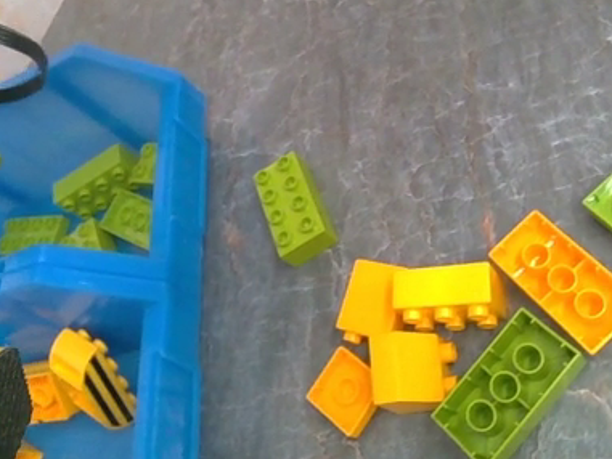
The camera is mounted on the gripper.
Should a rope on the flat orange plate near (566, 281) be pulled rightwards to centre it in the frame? no
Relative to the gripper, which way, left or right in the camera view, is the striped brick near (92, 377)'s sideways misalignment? left
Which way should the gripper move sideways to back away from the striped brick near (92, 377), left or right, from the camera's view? right
